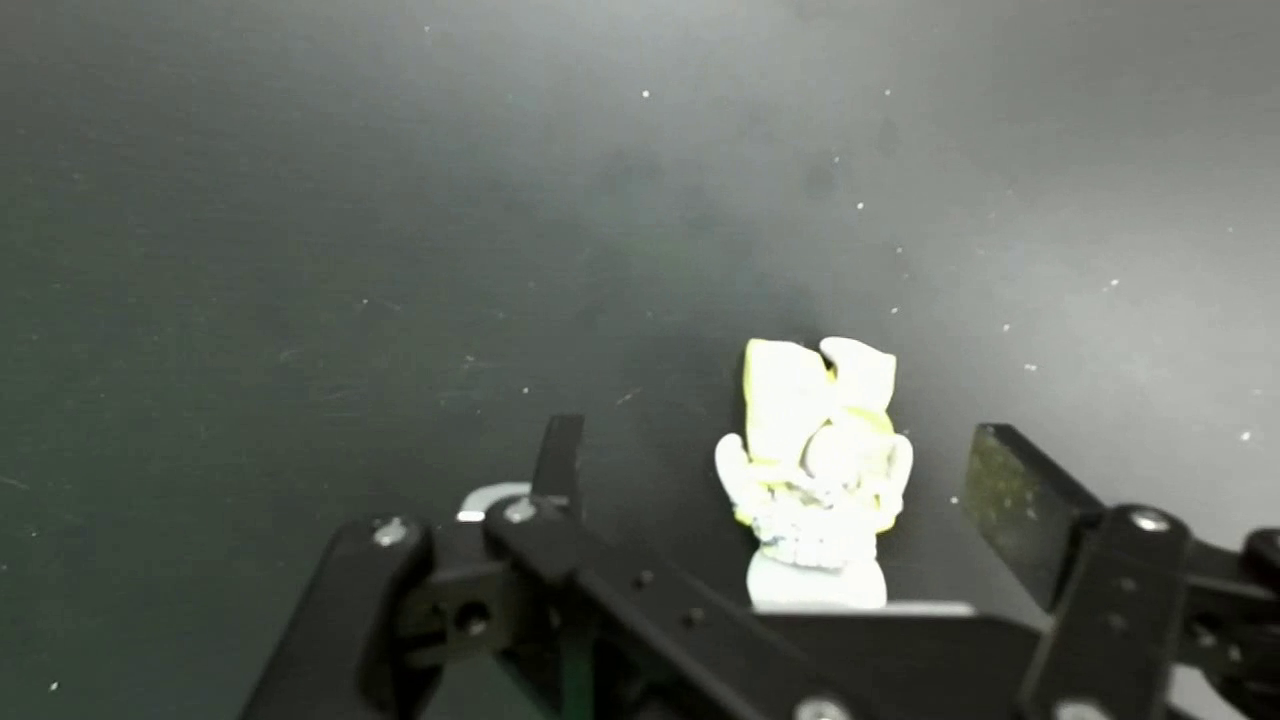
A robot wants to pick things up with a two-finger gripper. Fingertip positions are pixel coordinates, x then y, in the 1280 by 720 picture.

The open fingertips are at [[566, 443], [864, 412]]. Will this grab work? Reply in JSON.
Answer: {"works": false, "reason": "finger_hits_object"}

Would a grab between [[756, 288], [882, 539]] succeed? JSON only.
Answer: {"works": false, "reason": "finger_hits_object"}

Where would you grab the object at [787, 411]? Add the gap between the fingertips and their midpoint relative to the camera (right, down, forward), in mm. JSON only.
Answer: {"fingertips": [[684, 455], [942, 457]], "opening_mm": 66, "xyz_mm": [44, 24, 193]}

